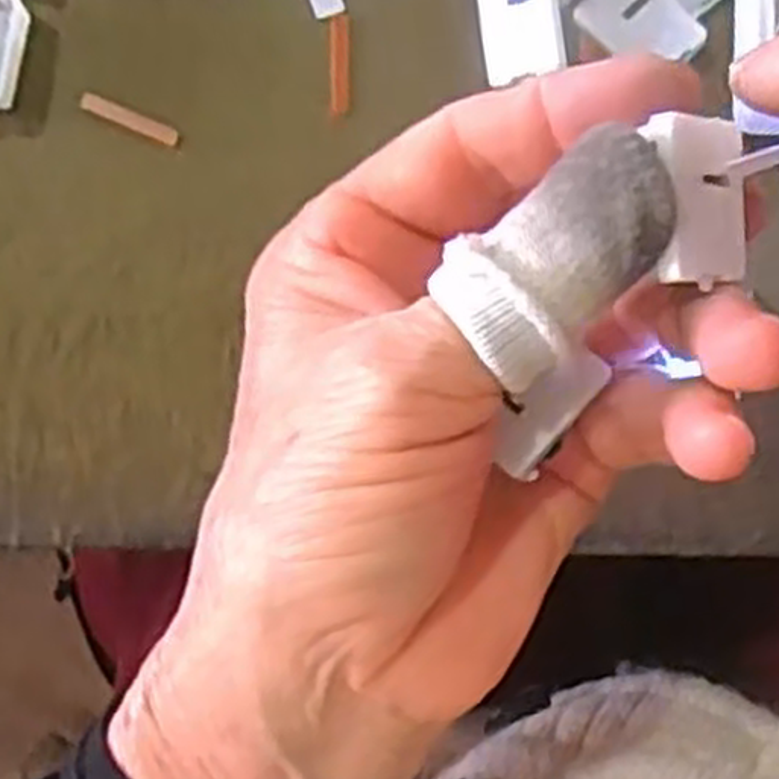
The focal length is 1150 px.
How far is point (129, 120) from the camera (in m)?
0.257
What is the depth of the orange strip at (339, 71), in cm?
26.5
